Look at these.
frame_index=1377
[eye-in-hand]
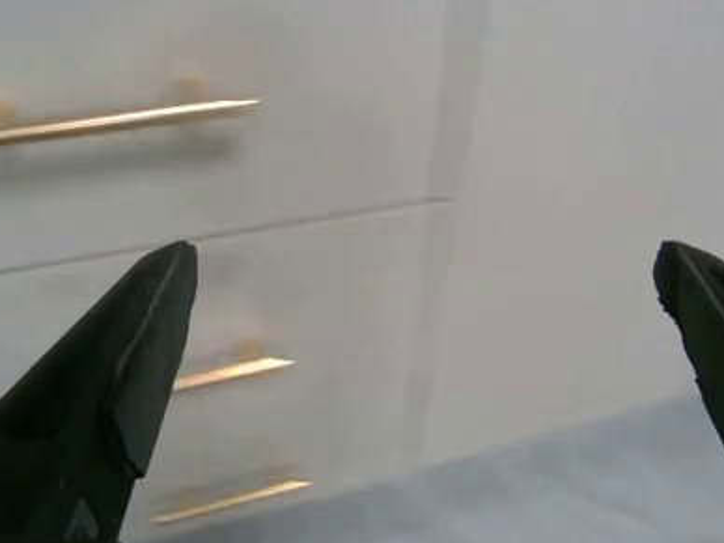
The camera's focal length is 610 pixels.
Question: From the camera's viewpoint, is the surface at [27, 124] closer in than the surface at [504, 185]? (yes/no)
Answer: Yes.

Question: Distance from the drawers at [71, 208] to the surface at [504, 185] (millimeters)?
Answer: 322mm.

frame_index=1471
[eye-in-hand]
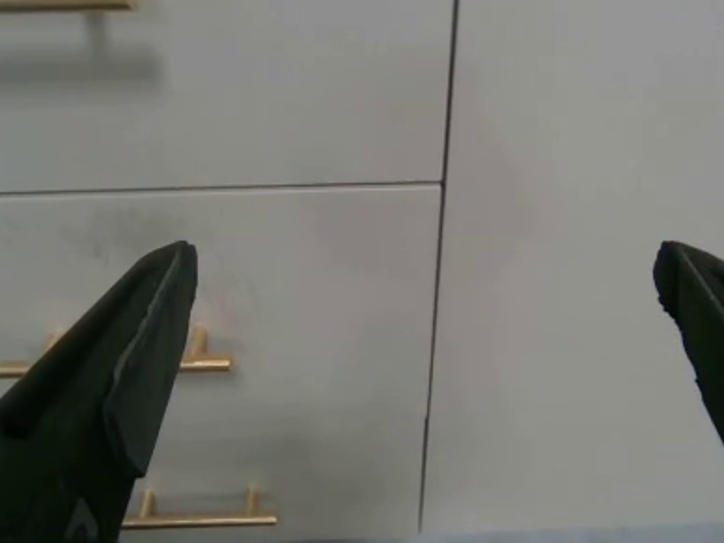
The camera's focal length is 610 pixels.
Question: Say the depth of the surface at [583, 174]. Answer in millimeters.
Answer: 346mm.

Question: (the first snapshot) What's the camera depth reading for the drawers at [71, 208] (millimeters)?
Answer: 392mm.

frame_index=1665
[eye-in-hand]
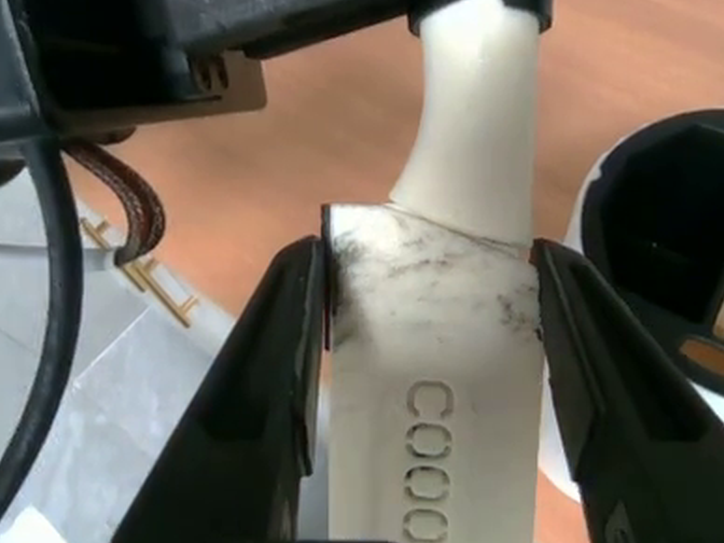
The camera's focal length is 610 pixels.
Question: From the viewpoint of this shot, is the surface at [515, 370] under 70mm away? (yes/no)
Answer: No.

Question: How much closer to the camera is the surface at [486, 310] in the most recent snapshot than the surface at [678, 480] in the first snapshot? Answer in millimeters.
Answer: 763mm.

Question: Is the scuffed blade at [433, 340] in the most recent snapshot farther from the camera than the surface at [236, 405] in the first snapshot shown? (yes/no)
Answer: No.

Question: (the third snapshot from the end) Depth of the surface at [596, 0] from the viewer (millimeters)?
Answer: 397mm.

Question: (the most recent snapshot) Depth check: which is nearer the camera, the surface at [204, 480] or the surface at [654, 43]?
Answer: The surface at [204, 480].

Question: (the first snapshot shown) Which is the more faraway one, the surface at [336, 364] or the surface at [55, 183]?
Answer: The surface at [336, 364].

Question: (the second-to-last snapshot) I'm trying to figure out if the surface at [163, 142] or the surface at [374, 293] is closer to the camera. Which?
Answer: The surface at [163, 142].

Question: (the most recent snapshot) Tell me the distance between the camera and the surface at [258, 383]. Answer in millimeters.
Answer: 92mm.

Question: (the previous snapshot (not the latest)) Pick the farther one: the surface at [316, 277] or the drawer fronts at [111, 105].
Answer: The surface at [316, 277].

